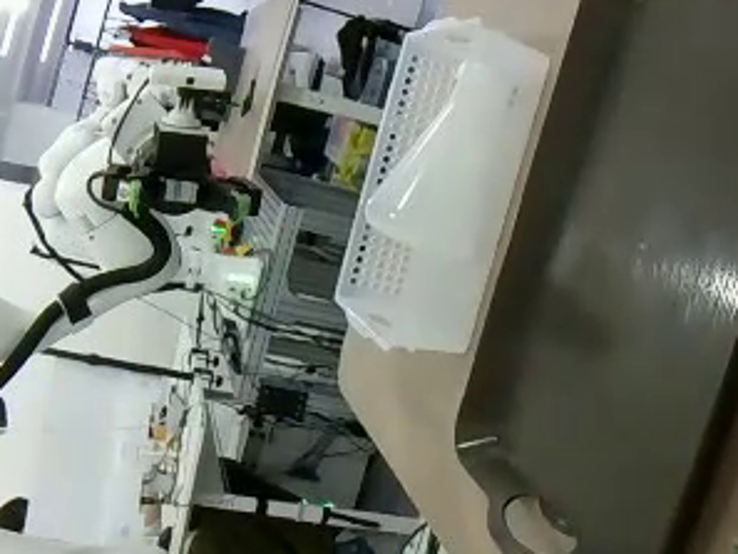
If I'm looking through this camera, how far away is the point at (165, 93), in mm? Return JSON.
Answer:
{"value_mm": 892}
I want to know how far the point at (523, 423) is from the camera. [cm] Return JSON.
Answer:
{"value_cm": 64.1}
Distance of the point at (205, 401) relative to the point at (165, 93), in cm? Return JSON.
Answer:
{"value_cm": 188.4}
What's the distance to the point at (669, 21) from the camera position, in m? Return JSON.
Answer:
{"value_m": 0.561}
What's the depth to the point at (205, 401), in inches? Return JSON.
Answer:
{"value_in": 105.1}
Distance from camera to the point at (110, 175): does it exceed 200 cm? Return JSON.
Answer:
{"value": false}
